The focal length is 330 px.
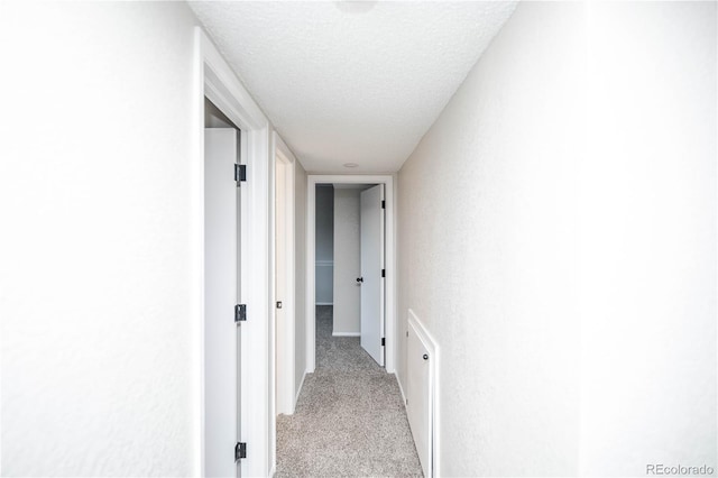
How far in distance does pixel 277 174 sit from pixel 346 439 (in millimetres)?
2160

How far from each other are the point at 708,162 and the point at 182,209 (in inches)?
49.5

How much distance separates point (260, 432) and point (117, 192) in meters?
1.69

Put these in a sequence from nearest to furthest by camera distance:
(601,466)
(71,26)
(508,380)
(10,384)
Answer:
1. (10,384)
2. (71,26)
3. (601,466)
4. (508,380)

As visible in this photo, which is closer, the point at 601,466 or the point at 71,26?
the point at 71,26

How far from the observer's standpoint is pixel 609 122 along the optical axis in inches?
26.2

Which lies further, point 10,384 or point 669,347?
point 669,347

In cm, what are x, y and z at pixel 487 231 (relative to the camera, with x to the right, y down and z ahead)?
(47, -3, 119)

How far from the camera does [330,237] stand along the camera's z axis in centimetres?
721

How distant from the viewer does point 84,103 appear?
0.61 m

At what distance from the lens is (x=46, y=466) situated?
546 mm

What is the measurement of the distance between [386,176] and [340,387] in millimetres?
2253

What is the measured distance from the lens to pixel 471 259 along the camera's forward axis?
1.35m

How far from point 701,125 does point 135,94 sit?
3.97 ft

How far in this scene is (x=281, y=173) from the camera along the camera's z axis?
9.23 feet

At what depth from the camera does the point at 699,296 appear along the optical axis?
67 centimetres

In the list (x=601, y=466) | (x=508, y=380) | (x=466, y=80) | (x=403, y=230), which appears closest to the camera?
(x=601, y=466)

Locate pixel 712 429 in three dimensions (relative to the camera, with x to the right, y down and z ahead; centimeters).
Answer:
(74, 40, 68)

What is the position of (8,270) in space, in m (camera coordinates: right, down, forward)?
(-0.52, 0.05, 0.48)

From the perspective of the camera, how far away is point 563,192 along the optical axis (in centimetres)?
76

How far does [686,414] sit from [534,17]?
995mm

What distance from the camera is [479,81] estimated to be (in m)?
1.28

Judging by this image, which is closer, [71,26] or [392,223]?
[71,26]
